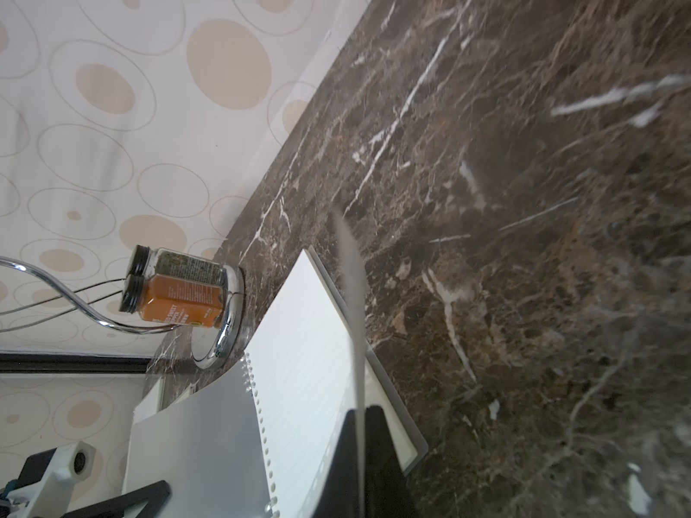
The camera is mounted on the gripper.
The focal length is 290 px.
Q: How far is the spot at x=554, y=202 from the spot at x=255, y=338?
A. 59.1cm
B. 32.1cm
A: B
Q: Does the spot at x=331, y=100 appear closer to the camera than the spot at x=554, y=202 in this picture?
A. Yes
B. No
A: B
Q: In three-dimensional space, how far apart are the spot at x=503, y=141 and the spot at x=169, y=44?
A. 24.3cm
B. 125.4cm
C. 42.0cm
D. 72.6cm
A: C
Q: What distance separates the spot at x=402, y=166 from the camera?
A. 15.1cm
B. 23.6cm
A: B
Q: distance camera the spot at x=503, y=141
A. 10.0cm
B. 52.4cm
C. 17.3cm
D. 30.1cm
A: C
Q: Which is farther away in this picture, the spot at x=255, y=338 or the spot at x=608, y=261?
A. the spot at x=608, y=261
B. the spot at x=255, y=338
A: B
